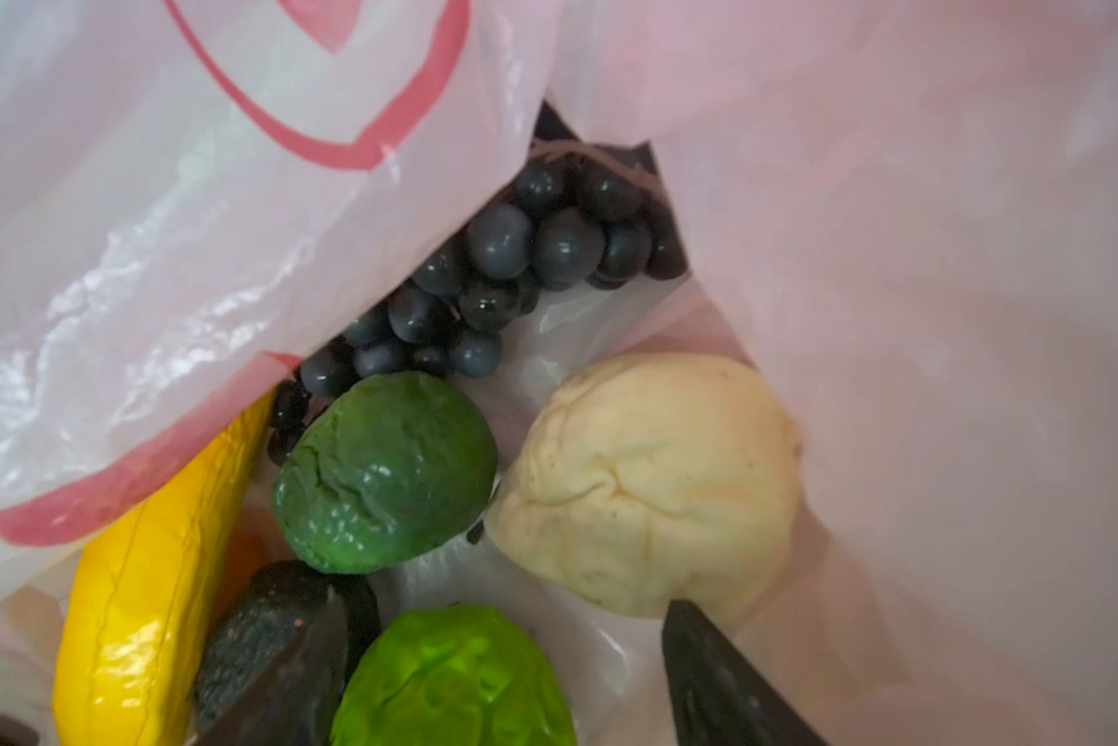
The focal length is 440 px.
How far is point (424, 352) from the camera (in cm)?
15.4
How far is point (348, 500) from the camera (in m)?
0.12
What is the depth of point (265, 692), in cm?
6.7
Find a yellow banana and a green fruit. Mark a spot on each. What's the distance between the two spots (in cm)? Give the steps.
Yellow banana: pixel (151, 568), depth ≈ 11.7 cm
Green fruit: pixel (384, 480), depth ≈ 12.2 cm
Gap in the image plane ≈ 6.3 cm
Depth gap = 12.2 - 11.7 = 0.5 cm
Distance = √(gap in the image plane² + depth gap²) = √(6.3² + 0.5²) = 6.3 cm
